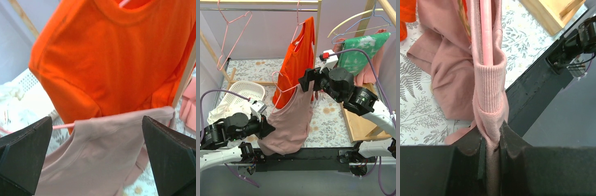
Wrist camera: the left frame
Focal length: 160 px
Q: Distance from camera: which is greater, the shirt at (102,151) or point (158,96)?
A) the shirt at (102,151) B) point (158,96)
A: B
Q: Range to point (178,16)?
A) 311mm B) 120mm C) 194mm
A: A
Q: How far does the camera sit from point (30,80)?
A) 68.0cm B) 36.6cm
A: A
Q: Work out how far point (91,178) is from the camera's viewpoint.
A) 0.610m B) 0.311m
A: B
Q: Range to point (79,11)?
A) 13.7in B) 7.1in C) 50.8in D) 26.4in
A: B
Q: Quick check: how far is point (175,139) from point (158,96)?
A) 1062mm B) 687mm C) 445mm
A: C
